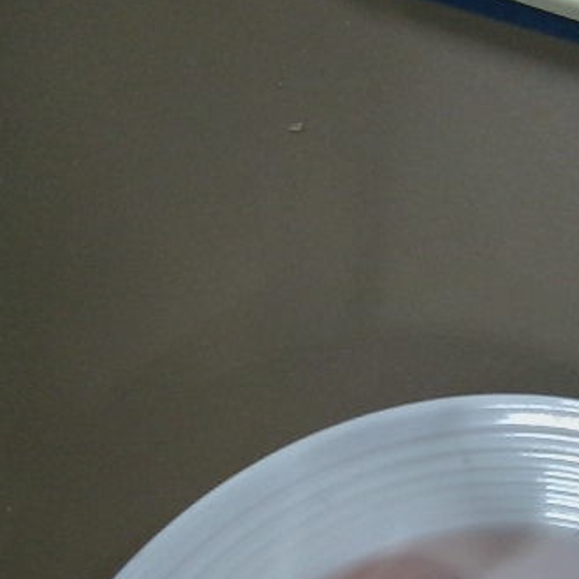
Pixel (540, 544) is 27 mm above the table.
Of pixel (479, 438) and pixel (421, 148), pixel (421, 148) is lower.
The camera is 208 mm above the table.
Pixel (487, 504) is 31 mm above the table.
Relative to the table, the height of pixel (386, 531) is 30 mm.
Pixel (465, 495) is 31 mm above the table.
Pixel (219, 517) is 34 mm above the table.
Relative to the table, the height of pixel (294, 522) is 33 mm.
